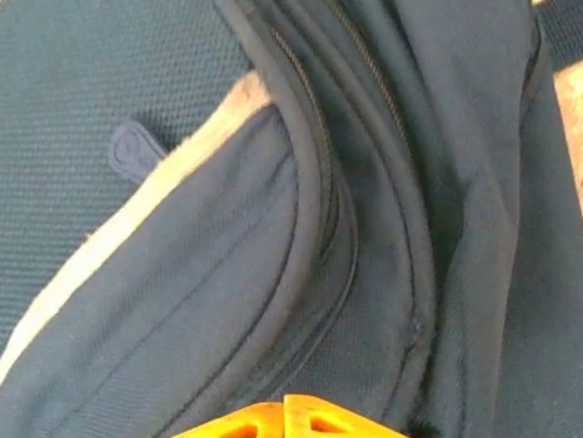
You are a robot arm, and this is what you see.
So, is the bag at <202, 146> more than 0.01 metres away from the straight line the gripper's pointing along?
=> yes
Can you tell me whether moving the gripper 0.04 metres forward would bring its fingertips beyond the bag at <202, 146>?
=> no
